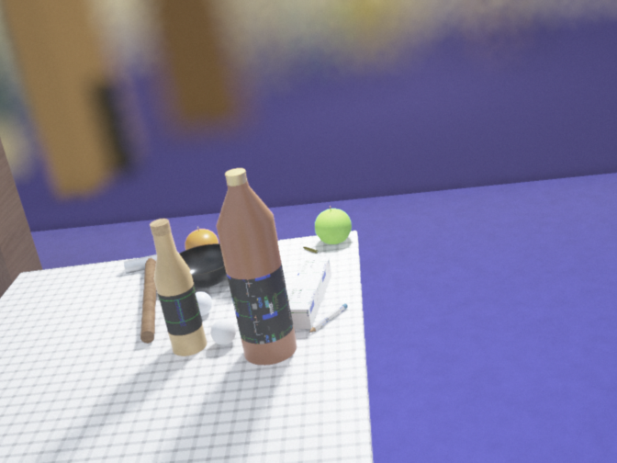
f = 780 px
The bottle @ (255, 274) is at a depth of 1.17 m.
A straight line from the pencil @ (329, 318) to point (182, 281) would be 0.26 m long.
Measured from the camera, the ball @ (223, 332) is 1.28 m away.
